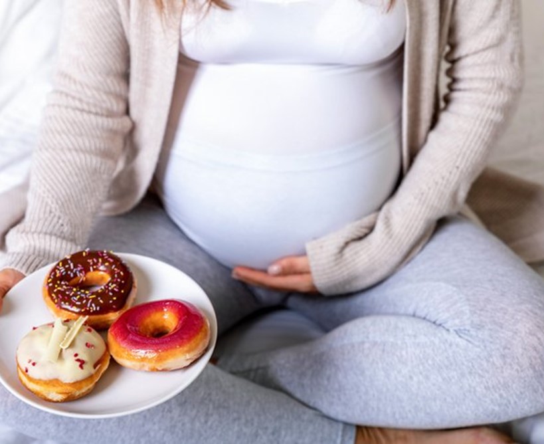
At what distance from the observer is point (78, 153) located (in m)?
0.92

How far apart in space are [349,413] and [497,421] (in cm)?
17

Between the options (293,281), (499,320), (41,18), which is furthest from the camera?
(41,18)

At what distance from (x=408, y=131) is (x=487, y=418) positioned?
372mm

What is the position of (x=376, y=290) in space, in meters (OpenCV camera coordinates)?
(0.14, 0.09, 1.01)

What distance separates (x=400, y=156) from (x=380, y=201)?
7 cm

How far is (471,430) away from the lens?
0.89 m

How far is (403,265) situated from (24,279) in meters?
0.48

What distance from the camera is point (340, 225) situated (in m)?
0.99

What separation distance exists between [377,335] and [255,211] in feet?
0.71

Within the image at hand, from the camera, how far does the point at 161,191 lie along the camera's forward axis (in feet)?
3.43

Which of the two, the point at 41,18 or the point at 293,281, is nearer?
the point at 293,281

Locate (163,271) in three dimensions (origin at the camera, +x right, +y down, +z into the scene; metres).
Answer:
(-0.11, 0.05, 0.79)

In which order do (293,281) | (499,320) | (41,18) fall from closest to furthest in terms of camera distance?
1. (499,320)
2. (293,281)
3. (41,18)

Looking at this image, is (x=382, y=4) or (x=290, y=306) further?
(x=290, y=306)

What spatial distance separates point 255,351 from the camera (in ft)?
3.47

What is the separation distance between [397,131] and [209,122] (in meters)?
0.25

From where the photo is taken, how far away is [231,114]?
36.4 inches

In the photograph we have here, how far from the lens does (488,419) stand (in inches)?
34.0

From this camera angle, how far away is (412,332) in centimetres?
89

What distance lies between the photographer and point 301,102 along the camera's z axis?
3.00 ft

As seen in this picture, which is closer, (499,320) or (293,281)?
(499,320)

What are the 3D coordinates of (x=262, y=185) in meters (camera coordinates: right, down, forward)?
(-0.01, -0.05, 0.95)
